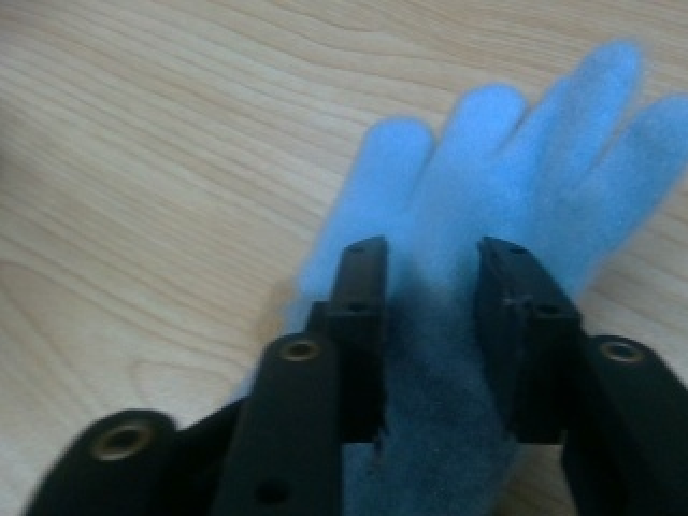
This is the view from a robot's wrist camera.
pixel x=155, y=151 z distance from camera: 6.1 inches
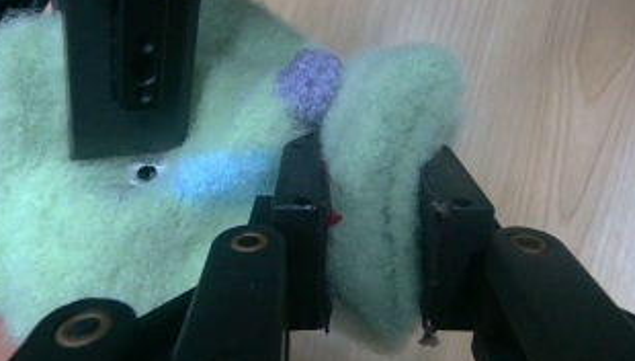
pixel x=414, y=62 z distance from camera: 3.4 inches
